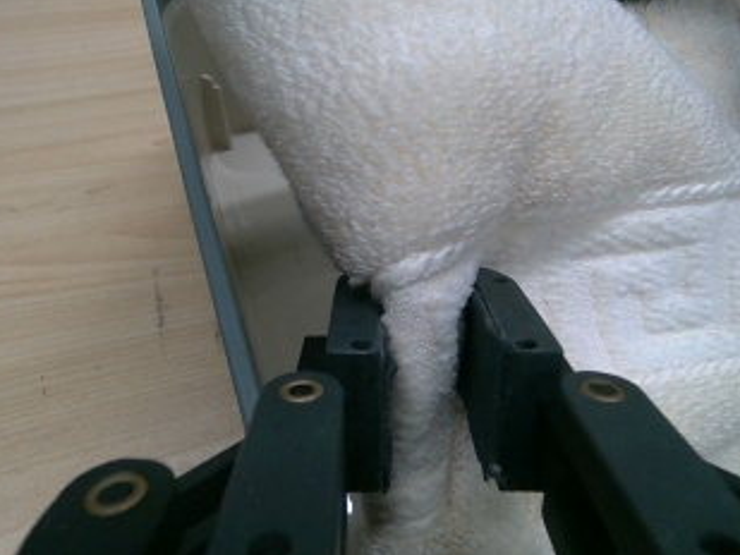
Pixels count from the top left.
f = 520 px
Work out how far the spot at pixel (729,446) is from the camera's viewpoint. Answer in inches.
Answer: 4.6 in.
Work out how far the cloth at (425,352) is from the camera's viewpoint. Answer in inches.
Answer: 3.5 in.
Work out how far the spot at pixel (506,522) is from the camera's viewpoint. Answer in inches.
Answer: 3.8 in.
